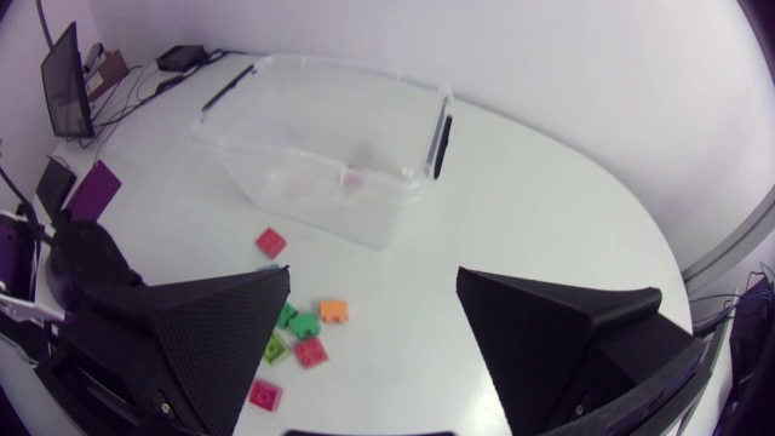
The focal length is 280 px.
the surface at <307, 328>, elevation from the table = 3.1 cm
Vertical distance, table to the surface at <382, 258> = 0.0 cm
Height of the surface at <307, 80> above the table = 14.6 cm
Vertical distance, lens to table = 35.1 cm
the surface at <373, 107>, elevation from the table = 11.9 cm
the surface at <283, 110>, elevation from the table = 8.7 cm
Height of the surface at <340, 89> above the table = 13.8 cm
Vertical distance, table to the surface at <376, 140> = 6.2 cm
